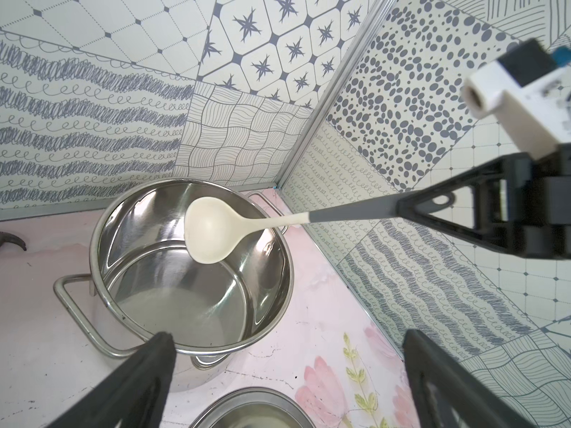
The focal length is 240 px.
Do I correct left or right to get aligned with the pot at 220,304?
left
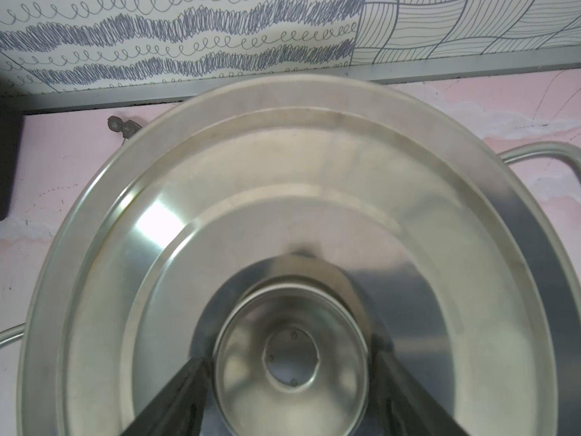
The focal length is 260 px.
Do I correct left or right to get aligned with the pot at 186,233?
left
